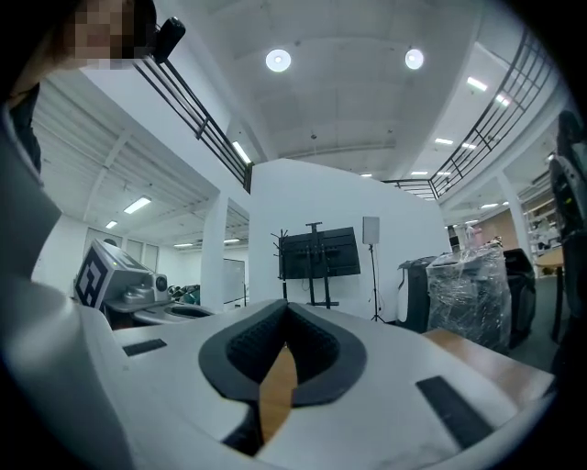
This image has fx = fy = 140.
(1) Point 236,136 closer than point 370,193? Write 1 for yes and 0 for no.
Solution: 0
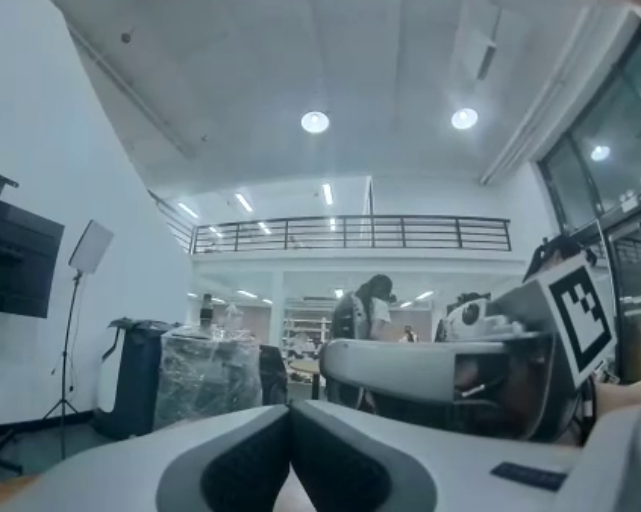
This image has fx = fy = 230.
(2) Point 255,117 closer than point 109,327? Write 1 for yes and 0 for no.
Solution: 0
